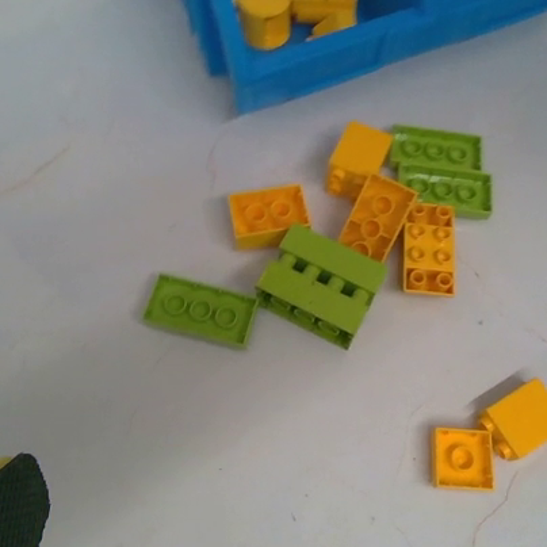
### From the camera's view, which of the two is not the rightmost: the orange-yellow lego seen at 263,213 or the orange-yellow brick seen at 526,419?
The orange-yellow lego.

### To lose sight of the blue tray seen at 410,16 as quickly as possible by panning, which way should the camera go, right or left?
Left.

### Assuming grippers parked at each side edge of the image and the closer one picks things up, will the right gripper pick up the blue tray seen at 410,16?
Yes.

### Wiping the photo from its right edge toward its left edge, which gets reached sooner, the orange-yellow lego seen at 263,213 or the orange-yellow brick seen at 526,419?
The orange-yellow brick.

